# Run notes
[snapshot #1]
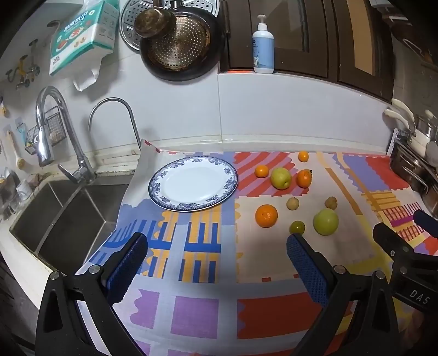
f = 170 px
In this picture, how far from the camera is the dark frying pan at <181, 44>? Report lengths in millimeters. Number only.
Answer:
289
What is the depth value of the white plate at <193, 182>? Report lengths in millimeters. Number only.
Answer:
409
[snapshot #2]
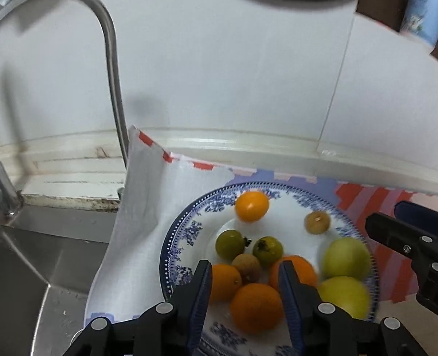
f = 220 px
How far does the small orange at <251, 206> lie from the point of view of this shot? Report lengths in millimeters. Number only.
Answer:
228
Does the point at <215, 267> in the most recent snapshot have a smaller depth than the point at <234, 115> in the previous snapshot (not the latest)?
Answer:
yes
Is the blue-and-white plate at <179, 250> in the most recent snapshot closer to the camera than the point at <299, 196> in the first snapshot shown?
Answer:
yes
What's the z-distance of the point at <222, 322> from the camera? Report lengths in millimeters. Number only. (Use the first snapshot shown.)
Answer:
168
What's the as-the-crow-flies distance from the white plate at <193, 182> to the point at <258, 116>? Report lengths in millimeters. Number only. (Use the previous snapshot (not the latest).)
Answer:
265
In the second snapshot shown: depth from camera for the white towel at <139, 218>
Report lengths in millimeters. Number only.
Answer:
207
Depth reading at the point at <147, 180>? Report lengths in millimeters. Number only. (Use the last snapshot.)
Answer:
221
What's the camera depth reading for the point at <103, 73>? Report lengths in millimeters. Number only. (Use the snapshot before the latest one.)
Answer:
351
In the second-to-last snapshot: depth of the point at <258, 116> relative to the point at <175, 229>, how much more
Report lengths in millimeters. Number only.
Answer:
145
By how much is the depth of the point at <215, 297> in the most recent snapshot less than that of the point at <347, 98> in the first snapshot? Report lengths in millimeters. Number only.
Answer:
203
